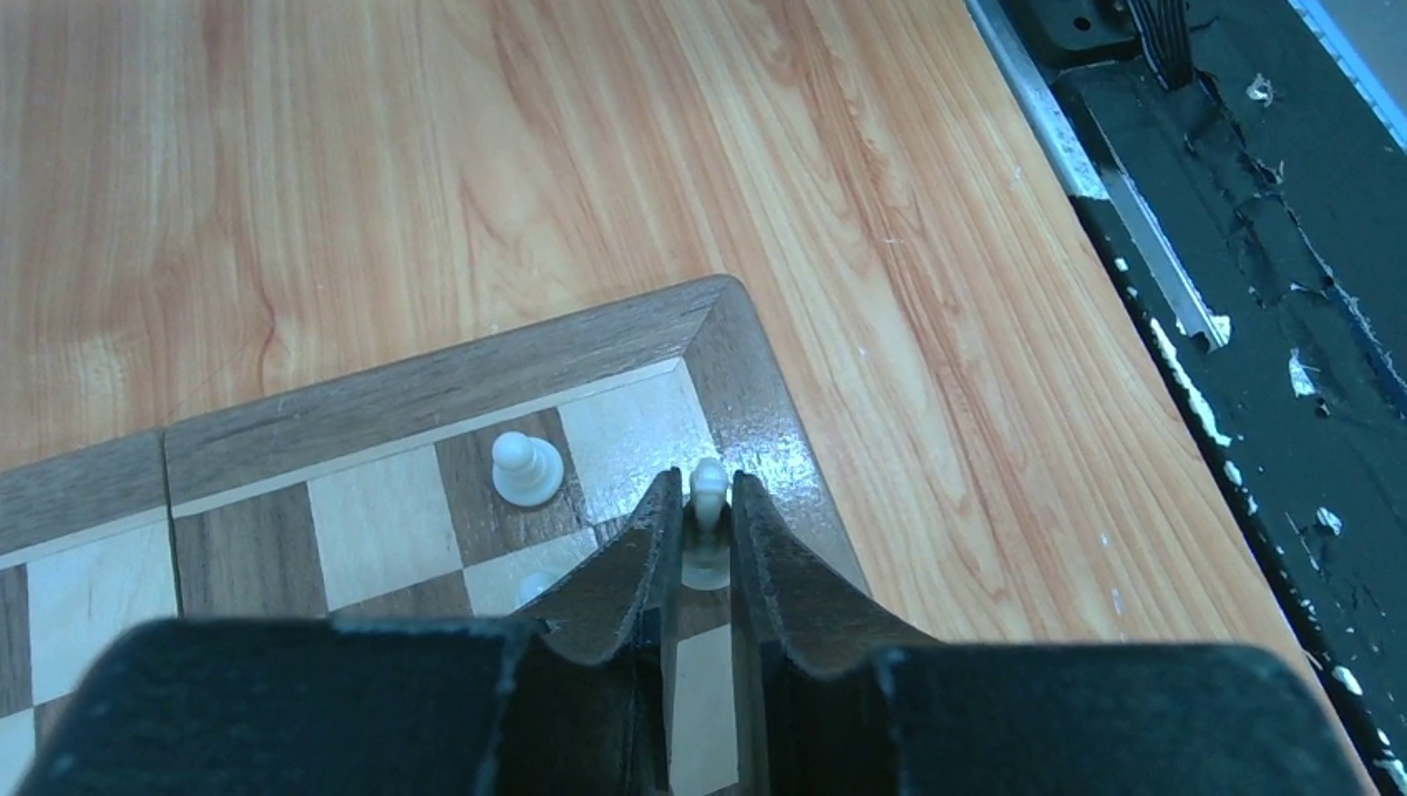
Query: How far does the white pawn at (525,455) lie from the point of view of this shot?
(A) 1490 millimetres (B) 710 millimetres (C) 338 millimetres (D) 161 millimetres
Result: (D)
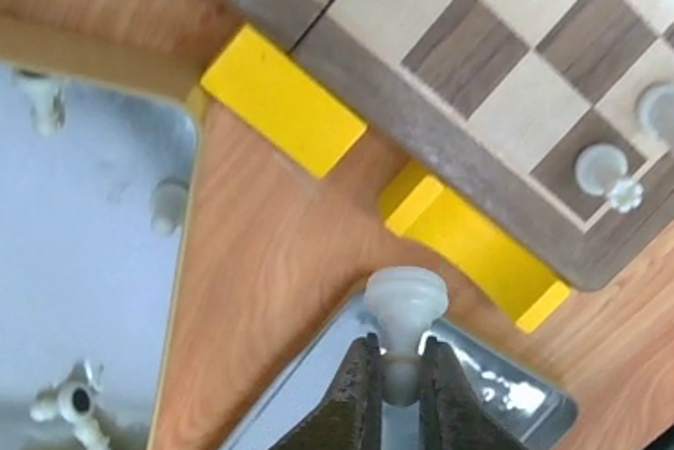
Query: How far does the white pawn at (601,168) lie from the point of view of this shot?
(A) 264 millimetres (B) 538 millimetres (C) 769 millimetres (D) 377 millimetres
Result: (A)
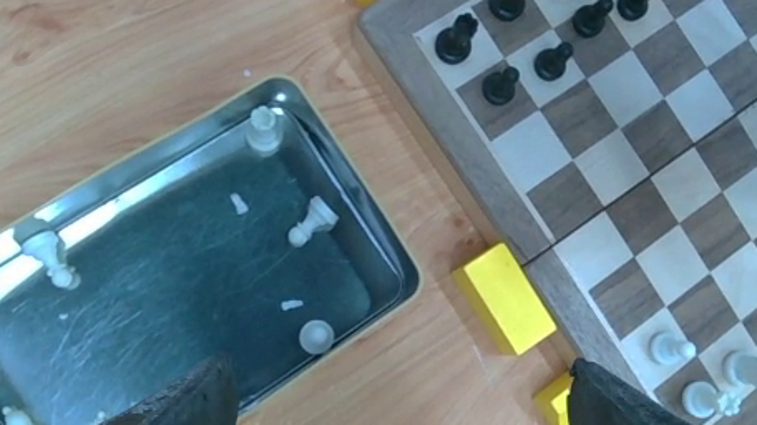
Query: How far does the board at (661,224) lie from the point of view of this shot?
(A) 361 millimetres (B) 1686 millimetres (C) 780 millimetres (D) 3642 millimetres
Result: (A)
